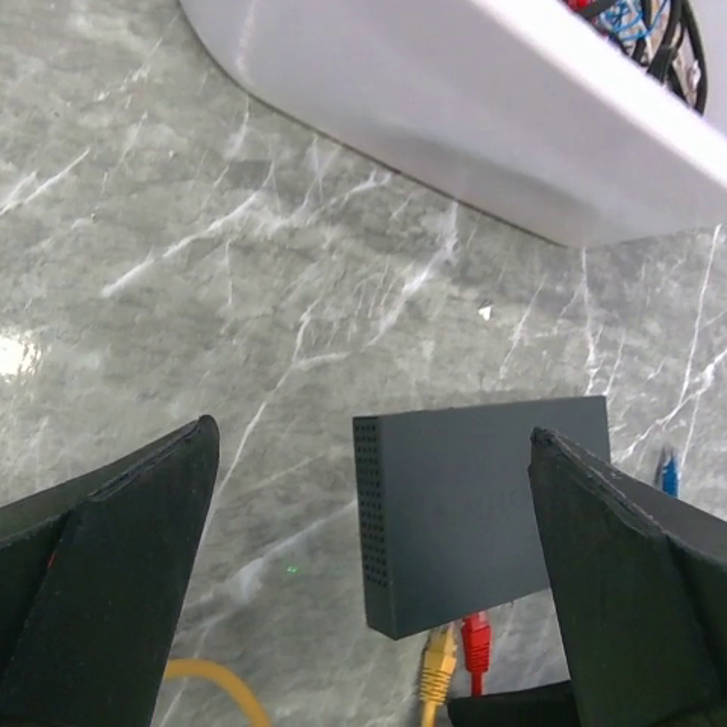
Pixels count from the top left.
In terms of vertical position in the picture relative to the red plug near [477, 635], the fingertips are further up.
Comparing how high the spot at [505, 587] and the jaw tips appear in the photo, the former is lower.
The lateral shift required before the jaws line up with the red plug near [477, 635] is 0.05m to the right.
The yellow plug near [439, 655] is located 0.19m from the end effector's fingertips.
